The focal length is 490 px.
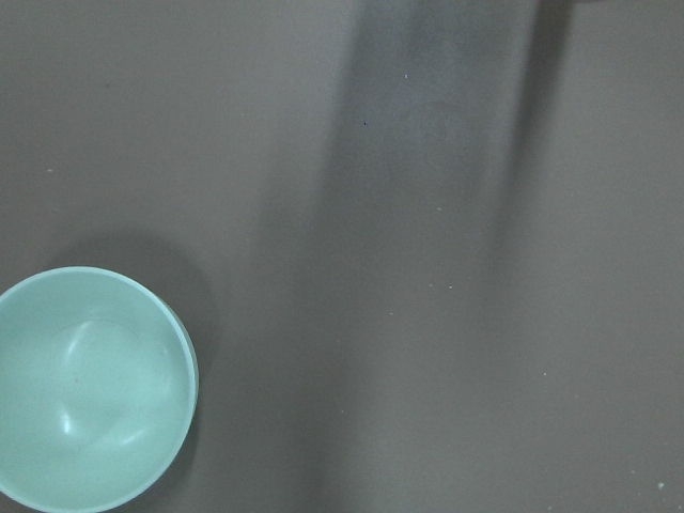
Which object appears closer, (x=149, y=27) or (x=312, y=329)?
(x=312, y=329)

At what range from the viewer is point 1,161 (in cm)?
34.4

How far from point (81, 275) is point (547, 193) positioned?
0.298 meters

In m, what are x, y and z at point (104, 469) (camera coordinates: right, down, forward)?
(-0.146, 0.131, 0.301)

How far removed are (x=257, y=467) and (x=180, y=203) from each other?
0.600 ft

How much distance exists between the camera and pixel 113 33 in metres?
0.350

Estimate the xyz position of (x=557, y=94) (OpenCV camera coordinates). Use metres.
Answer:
(0.147, -0.110, 0.339)

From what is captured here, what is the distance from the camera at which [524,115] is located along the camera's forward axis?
338mm

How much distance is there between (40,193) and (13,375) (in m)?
0.123

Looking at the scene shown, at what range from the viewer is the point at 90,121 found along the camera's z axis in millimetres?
345

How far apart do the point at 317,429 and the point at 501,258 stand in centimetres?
16.6

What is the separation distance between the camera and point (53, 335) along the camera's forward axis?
317 millimetres

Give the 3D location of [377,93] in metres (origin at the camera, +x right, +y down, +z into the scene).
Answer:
(0.024, -0.112, 0.342)

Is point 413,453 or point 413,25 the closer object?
point 413,453

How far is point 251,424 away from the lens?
0.323 metres

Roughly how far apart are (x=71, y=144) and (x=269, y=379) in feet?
0.700

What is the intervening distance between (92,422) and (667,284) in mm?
387

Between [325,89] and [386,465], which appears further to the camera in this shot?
[325,89]

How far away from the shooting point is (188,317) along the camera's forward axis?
0.331m

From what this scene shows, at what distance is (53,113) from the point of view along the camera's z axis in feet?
1.135

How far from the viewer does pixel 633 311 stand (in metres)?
0.324
